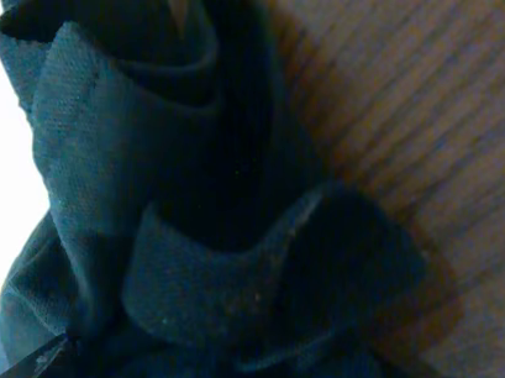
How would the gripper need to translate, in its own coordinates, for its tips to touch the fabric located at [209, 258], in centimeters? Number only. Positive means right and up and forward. [+0.0, +3.6, -1.1]
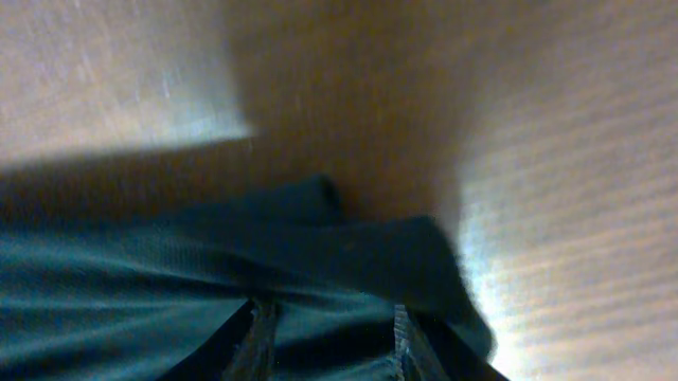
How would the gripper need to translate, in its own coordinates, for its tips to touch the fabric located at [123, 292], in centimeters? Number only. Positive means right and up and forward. [-5.5, +1.0, -0.3]
